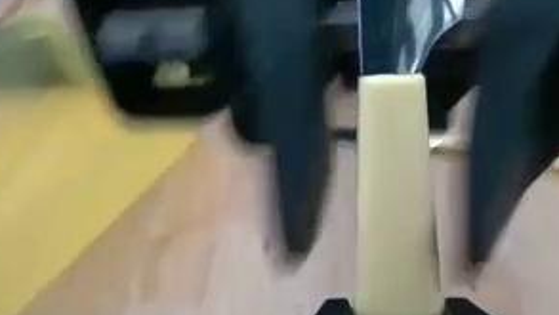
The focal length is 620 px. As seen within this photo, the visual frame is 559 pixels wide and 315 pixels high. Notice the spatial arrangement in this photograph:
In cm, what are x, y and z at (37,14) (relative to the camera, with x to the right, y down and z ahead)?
(-20.4, -12.0, 56.3)

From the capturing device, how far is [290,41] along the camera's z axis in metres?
0.130

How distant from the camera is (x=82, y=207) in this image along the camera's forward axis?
406mm

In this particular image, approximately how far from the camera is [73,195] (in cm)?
39.7

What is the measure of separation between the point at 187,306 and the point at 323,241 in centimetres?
9.1

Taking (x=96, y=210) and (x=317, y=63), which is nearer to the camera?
(x=317, y=63)

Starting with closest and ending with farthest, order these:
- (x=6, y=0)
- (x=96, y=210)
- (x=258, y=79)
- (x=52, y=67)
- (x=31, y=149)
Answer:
(x=258, y=79)
(x=96, y=210)
(x=31, y=149)
(x=52, y=67)
(x=6, y=0)

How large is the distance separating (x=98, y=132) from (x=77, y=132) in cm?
1.9

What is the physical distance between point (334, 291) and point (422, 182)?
263mm

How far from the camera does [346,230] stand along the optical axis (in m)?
0.390

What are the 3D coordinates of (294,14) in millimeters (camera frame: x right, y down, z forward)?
(4, -30, 134)

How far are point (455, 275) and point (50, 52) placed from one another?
39.7 cm

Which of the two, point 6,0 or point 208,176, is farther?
point 6,0

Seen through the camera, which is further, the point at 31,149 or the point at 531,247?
the point at 31,149

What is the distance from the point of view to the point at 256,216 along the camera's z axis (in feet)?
1.364

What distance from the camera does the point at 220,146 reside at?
0.476m

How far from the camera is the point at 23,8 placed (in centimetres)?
67.8

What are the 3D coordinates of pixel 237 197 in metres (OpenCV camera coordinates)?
(-0.028, 0.028, 0.432)

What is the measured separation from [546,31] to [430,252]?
1.94 inches

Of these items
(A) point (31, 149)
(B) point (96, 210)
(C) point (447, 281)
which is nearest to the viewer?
(C) point (447, 281)

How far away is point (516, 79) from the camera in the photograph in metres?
0.110

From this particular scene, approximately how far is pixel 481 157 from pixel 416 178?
12 mm

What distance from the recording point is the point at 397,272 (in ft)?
0.339
